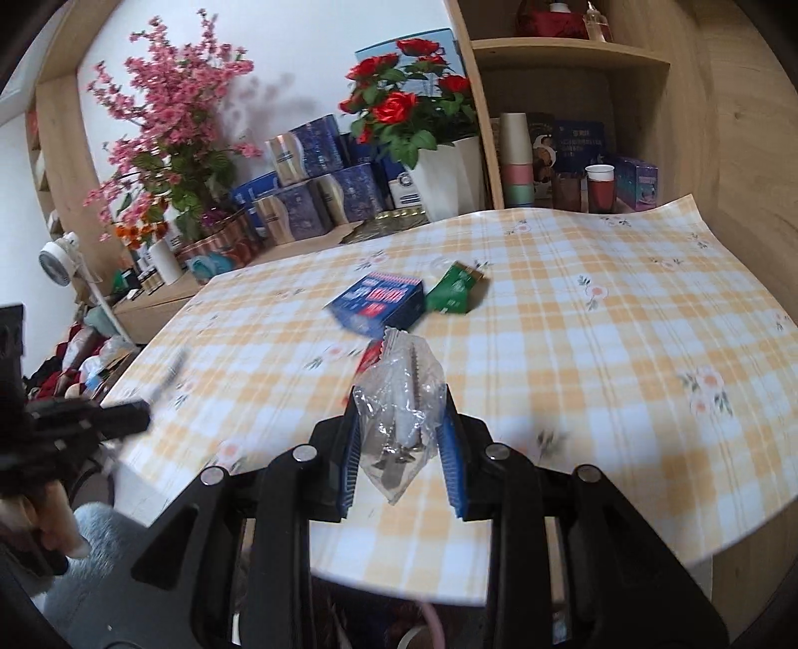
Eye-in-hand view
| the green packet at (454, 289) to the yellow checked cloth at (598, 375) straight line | 0.18 metres |
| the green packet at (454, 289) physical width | 0.04 metres |
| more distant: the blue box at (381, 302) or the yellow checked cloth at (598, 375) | the blue box |
